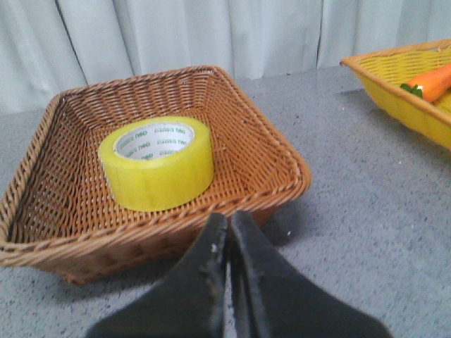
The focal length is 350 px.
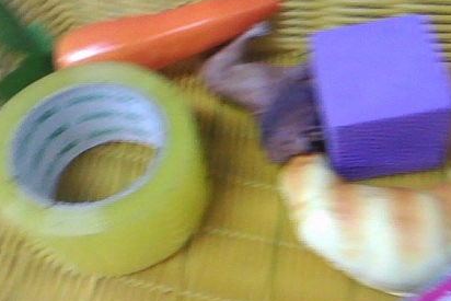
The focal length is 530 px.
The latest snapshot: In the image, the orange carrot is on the left.
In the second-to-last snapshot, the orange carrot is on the right.
